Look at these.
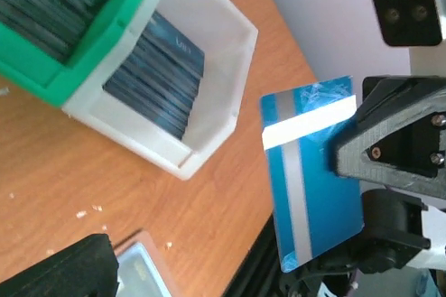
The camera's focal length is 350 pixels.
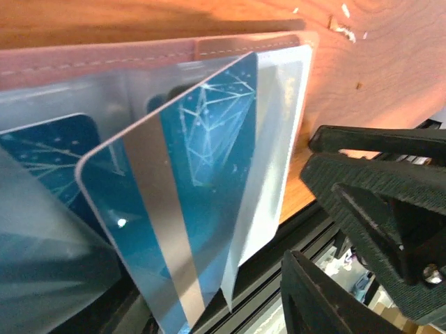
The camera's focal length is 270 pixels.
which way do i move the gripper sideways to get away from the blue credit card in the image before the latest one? left
